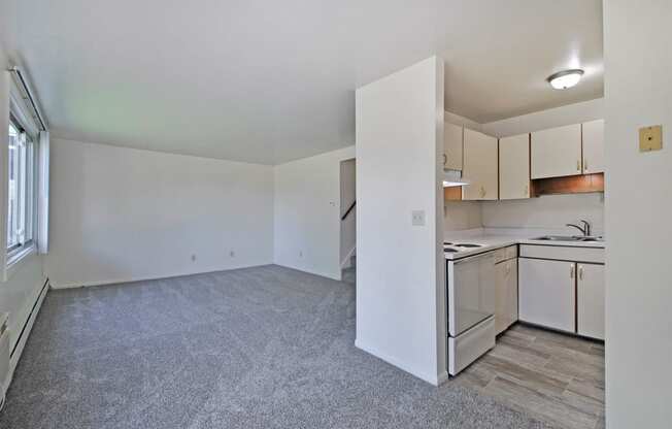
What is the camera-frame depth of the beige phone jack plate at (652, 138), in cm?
112.9
